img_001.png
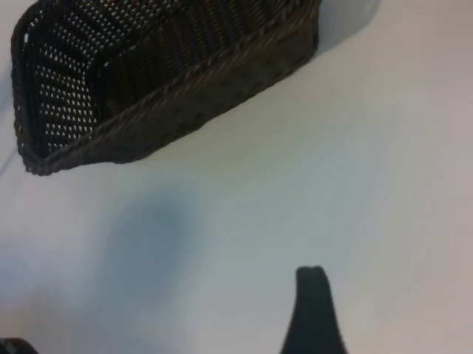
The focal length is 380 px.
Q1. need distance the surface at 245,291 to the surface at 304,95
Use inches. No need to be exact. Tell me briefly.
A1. Looks like 8 inches.

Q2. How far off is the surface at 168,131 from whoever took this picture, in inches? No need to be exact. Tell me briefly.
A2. Maybe 16 inches.

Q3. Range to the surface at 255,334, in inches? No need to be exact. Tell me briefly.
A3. That's 13 inches.

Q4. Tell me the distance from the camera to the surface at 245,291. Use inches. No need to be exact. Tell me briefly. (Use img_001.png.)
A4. The camera is 14 inches from the surface at 245,291.

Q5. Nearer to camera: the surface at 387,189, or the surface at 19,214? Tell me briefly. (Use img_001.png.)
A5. the surface at 387,189

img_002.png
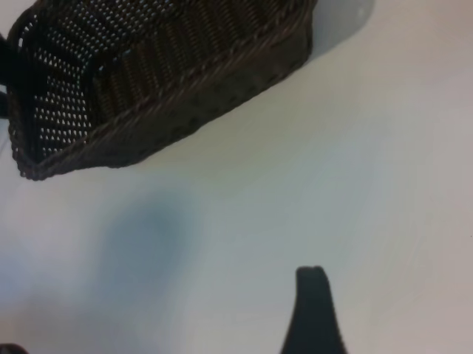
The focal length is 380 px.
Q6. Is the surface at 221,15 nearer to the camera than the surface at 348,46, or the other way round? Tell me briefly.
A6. The surface at 348,46 is in front.

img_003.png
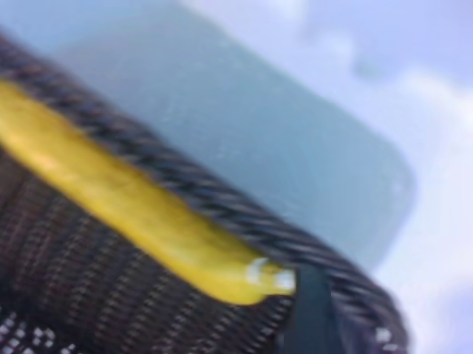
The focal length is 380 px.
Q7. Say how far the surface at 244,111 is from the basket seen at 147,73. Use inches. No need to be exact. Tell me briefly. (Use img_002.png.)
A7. Looks like 6 inches.

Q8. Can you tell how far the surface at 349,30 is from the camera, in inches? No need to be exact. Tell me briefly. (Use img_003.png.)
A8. It's about 11 inches away.

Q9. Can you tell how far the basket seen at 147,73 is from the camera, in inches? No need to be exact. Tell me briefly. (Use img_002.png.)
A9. It's 19 inches away.

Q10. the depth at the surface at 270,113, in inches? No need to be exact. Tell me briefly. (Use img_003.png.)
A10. About 12 inches.

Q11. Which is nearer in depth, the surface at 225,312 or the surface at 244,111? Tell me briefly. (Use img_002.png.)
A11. The surface at 225,312 is nearer the lens.

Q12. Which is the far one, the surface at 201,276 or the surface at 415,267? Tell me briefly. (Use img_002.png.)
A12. the surface at 201,276

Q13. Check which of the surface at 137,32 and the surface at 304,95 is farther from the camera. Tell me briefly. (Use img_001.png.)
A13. The surface at 137,32 is further.

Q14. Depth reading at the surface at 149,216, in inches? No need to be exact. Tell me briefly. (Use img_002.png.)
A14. Looks like 17 inches.

